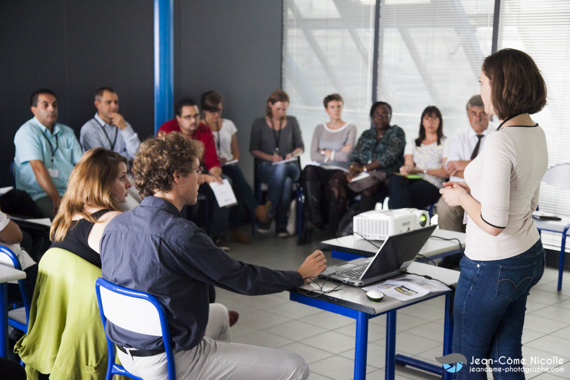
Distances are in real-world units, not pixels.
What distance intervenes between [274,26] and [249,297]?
13.4 ft

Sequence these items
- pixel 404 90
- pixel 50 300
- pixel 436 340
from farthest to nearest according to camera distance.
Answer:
pixel 404 90
pixel 436 340
pixel 50 300

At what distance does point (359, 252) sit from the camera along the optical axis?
9.64ft

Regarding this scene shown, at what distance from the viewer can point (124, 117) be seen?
6113 millimetres

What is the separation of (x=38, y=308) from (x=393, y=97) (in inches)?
197

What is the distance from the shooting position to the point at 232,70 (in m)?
7.00

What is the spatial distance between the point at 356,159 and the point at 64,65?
9.61 feet

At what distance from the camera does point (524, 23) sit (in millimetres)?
5598

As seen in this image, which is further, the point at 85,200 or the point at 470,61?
the point at 470,61

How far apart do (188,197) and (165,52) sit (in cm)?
255

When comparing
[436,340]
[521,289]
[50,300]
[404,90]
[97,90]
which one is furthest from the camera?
[404,90]

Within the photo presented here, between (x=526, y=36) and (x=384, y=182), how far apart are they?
73.3 inches

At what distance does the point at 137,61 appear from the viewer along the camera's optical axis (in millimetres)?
6141

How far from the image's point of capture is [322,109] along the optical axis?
23.7 ft

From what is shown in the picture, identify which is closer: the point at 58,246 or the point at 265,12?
the point at 58,246

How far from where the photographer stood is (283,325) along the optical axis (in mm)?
3730

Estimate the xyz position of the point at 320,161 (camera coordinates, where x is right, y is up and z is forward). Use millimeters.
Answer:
(375, 294, 6348)

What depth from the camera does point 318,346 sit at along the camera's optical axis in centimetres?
341

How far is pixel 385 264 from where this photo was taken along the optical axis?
7.61 feet

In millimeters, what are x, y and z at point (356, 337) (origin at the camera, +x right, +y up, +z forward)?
(247, -507, 2084)

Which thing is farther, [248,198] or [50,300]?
[248,198]

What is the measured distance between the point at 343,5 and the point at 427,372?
4975 millimetres

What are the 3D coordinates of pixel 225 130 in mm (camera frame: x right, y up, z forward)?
(-625, 618, 6320)
